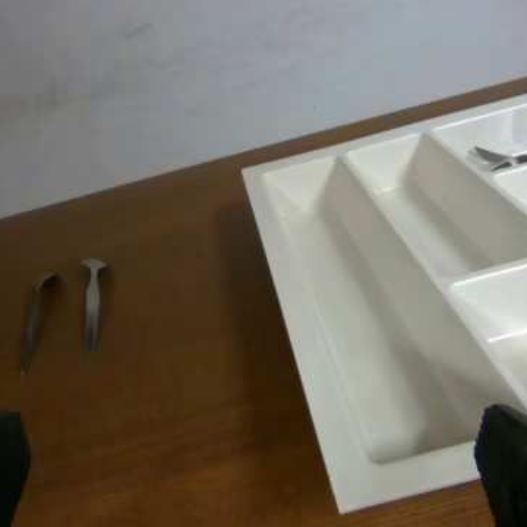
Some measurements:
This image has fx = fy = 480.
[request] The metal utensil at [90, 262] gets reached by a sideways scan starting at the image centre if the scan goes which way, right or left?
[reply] Left.
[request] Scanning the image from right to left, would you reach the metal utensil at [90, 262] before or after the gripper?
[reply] After.
